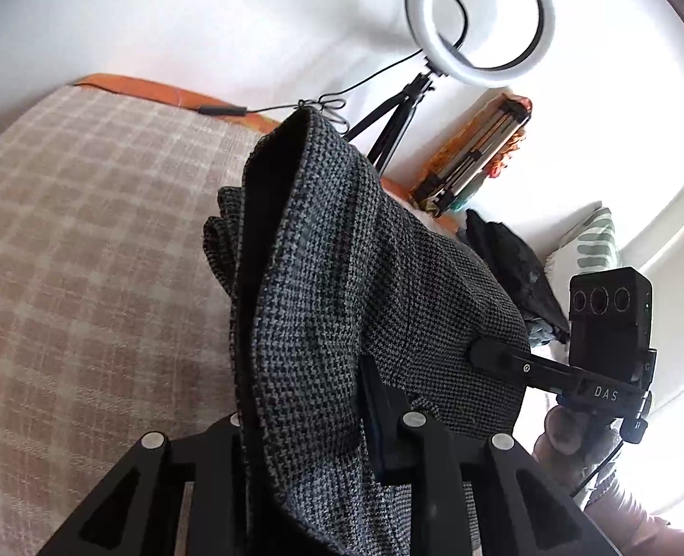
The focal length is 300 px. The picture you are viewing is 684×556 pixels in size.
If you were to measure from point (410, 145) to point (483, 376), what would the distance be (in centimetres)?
47.4

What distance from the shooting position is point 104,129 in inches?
8.04

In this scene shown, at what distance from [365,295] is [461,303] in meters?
0.061

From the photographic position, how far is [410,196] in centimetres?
54.9

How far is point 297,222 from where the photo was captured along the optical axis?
0.085 m

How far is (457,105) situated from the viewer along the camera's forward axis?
0.438 m

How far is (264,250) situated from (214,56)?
433 mm

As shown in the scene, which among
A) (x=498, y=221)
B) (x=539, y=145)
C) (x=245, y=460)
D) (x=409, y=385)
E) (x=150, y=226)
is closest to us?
(x=245, y=460)

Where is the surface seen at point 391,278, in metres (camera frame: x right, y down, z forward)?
(0.020, 0.000, 0.120)

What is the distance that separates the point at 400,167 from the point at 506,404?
49.5cm

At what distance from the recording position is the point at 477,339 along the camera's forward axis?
0.146 m

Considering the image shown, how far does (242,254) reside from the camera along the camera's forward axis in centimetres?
8.1

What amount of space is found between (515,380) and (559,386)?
0.113 ft

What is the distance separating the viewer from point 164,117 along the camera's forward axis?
10.57 inches

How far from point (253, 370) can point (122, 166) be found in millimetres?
247

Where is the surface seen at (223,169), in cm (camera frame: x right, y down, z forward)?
(-12.1, -11.4, 27.4)

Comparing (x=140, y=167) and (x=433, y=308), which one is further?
(x=140, y=167)

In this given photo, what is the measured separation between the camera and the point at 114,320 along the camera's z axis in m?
0.135

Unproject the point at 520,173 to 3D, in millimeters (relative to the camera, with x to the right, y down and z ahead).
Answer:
(418, -244, 566)

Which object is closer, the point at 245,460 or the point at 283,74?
the point at 245,460

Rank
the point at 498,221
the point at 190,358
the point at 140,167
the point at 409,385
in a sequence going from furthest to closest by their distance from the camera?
the point at 498,221, the point at 140,167, the point at 190,358, the point at 409,385

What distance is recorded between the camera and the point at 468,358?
0.141m

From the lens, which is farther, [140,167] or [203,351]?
[140,167]
